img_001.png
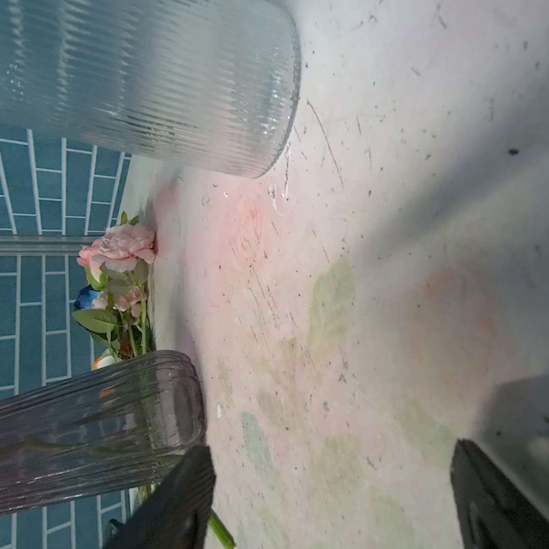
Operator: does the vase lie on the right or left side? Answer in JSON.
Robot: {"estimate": "left"}
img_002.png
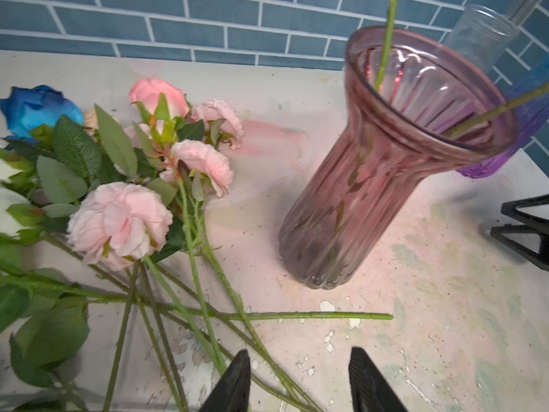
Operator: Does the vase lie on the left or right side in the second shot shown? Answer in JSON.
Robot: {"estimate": "right"}
